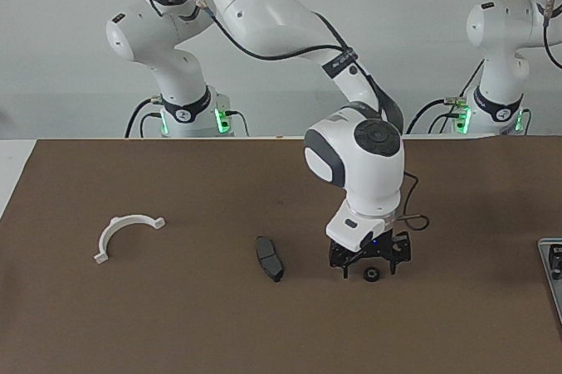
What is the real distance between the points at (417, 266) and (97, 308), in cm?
62.3
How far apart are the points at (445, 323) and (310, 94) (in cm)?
123.4
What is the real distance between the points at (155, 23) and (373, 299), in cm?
73.4
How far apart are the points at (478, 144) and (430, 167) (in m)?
0.141
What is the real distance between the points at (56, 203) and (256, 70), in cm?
93.7
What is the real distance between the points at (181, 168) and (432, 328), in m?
0.676
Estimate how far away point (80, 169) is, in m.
1.172
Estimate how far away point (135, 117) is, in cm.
142.2
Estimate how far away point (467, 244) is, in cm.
107.1
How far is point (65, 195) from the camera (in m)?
1.125
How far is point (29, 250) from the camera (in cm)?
103.7
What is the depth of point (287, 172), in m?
1.183
